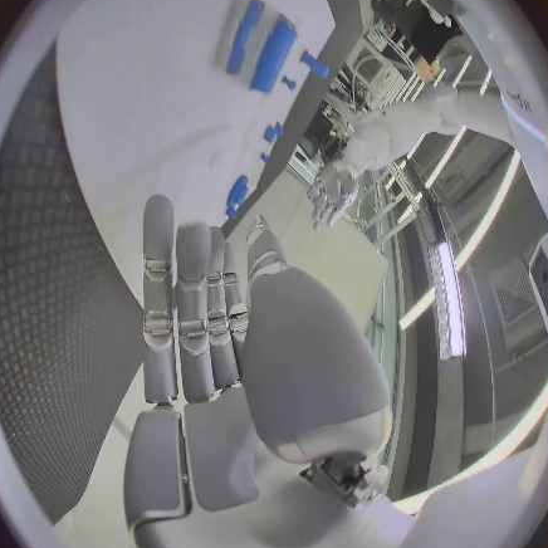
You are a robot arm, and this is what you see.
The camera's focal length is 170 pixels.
Operator: Tell me the distance from the viewpoint to point (377, 279).
a. 1.226m b. 2.240m
Robot: a.
Operator: which is nearer, point (132, 352) or point (216, 157)
a. point (132, 352) b. point (216, 157)
Robot: b.
Operator: From where this photo was taken, how far away is point (181, 150)?
a. 0.211m b. 0.119m c. 0.670m d. 0.376m
Robot: b.
Operator: the depth at point (412, 282)?
a. 1.866m b. 0.503m c. 0.969m
Robot: a.
Operator: Who is nearer to the camera, point (233, 177) or point (353, 184)?
a. point (353, 184) b. point (233, 177)
Robot: b.
Operator: how far apart point (233, 177) and point (353, 184)
a. 0.390m b. 0.259m
Robot: b.
